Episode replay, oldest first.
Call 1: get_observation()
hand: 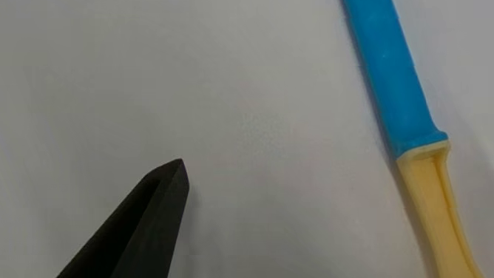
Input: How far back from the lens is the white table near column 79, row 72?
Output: 159 millimetres
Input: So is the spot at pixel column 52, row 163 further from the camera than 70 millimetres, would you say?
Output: Yes
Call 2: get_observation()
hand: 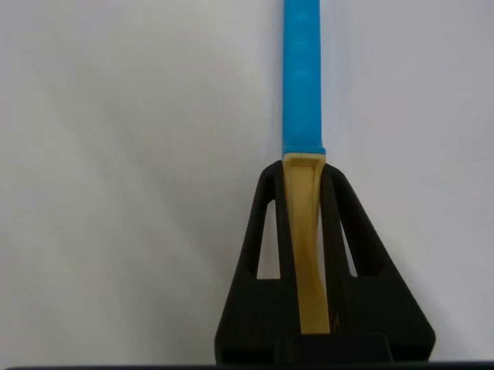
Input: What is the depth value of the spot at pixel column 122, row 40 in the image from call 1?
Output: 161 millimetres
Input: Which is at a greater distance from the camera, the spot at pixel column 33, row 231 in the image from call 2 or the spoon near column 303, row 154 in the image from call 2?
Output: The spot at pixel column 33, row 231 in the image from call 2
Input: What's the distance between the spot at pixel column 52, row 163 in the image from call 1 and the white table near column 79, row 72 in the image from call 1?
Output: 29 millimetres
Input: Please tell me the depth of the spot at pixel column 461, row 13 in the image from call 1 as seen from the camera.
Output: 161 millimetres
